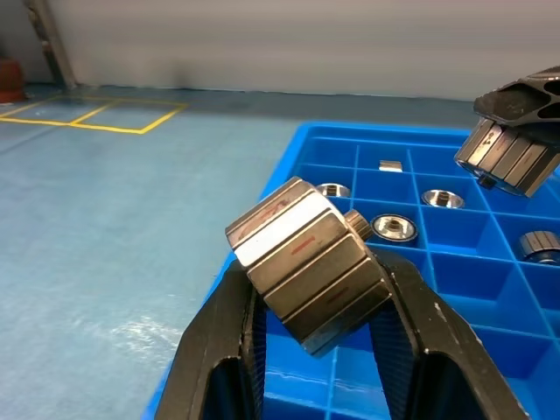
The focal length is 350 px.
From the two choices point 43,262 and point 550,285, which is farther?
point 43,262

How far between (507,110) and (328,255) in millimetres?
98

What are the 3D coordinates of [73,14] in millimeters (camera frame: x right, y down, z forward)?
(-455, -449, 748)

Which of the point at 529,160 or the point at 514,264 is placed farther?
the point at 514,264

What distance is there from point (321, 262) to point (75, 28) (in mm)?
940

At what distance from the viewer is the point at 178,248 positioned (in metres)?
0.29

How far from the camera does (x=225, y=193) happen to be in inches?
14.62

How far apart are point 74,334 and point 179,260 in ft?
0.29

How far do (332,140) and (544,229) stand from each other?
0.659 feet

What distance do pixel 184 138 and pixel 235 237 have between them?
1.551 feet

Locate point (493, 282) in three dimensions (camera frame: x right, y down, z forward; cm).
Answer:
(13.8, 4.3, 21.7)

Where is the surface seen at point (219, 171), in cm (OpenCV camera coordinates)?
(-7.2, -5.4, 41.9)

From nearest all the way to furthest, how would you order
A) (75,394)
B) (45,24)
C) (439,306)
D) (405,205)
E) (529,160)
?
(439,306) → (529,160) → (75,394) → (405,205) → (45,24)

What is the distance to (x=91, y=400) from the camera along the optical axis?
0.614 ft

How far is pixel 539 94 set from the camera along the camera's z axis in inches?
4.52

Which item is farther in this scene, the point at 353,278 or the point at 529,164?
the point at 529,164

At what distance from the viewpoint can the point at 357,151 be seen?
0.35 m

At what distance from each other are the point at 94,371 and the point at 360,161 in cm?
29.3

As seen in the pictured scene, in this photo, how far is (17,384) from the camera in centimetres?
19.6

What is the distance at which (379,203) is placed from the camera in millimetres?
267

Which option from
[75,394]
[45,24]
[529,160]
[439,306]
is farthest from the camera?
[45,24]

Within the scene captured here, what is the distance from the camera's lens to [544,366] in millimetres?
169

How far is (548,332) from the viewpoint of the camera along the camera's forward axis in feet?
0.55
